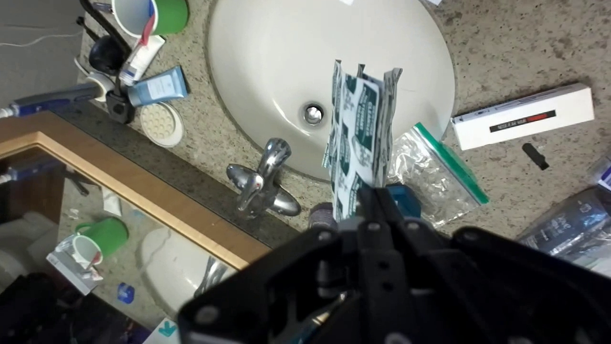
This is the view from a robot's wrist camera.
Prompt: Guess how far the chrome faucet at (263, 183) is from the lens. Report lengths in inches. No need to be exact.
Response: approx. 21 in

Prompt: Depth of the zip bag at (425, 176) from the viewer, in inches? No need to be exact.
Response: approx. 22 in

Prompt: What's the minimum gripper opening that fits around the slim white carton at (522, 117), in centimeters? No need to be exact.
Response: approx. 5 cm

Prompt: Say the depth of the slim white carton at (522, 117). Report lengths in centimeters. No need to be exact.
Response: approx. 45 cm

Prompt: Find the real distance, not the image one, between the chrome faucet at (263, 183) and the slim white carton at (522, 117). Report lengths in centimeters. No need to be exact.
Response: approx. 37 cm

